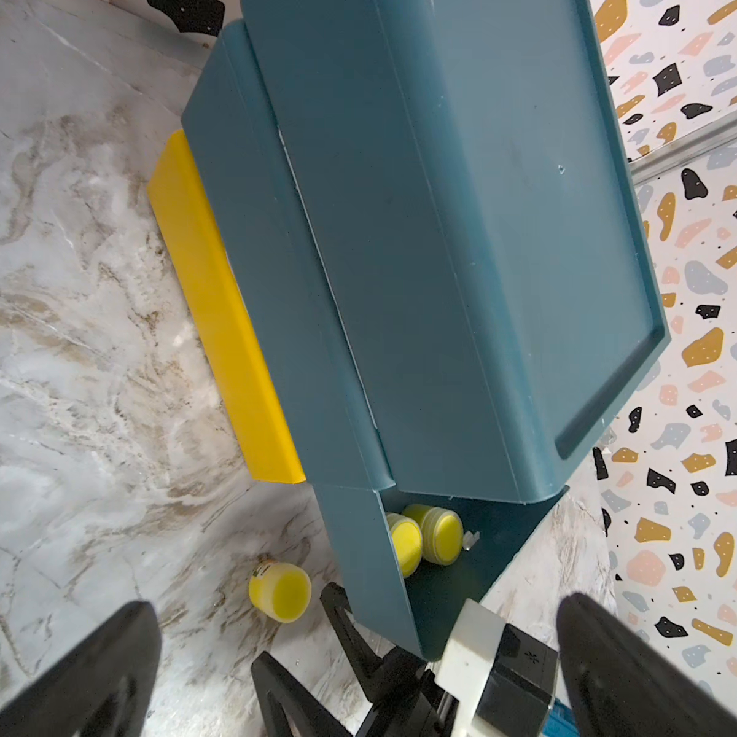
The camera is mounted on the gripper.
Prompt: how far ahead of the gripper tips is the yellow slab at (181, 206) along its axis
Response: For the fingertips to be even with the yellow slab at (181, 206), the arm must advance 7.4 inches.

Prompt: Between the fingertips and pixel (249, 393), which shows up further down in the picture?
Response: In the picture, the fingertips appear further down.

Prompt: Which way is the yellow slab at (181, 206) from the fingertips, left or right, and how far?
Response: The lateral shift required before the jaws line up with the yellow slab at (181, 206) is 3.9 inches left.

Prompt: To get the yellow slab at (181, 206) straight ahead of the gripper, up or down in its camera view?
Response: In the wrist camera frame, the gripper points at the yellow slab at (181, 206) by going up.

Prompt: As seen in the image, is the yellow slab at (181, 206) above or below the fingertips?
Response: In the image, the yellow slab at (181, 206) is above the fingertips.

